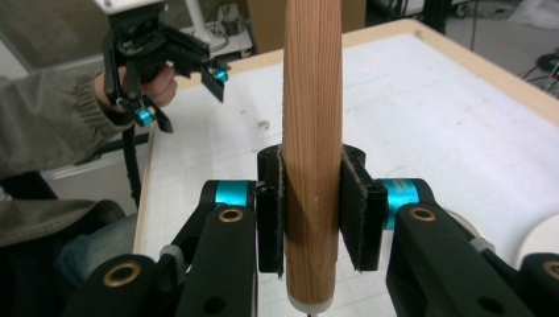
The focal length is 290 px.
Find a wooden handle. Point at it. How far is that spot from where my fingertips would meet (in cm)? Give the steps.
Where the fingertips would meet: at (302, 179), depth ≈ 11.2 cm
Wooden handle: at (311, 151), depth ≈ 8.0 cm
Forward = object depth - fingertip depth = 8.0 - 11.2 = -3.2 cm
Right of the fingertips ≈ 0.0 cm
Down from the fingertips ≈ -1.0 cm
Total distance = √(forward² + right² + down²) = √((-3.2)² + 0.0² + (-1.0)²) = 3.4 cm
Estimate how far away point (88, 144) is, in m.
0.392
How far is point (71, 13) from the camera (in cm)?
225.2
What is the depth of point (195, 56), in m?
0.322
